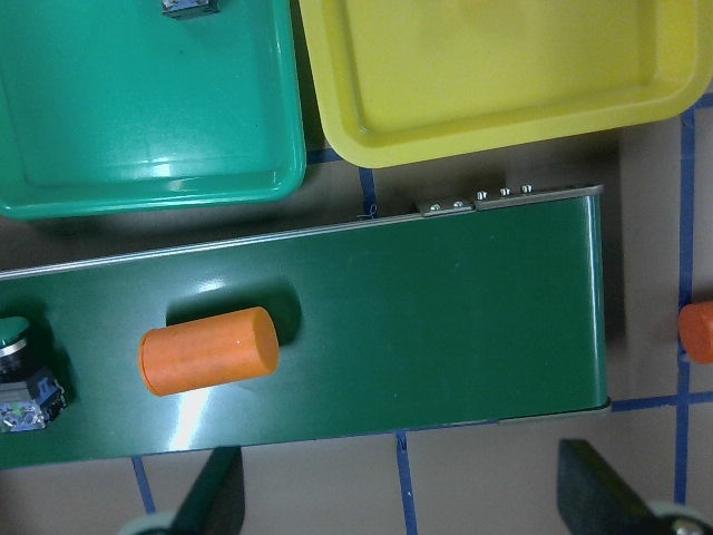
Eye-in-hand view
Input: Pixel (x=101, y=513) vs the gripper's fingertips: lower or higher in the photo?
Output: In the photo, pixel (x=101, y=513) appears lower than the gripper's fingertips.
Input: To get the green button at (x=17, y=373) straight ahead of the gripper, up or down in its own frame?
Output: Move down.
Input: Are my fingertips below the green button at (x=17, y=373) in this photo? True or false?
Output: True.
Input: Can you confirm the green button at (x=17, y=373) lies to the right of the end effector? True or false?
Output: False.
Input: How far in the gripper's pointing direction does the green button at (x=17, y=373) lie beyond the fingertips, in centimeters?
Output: 18.9 cm along the approach axis.
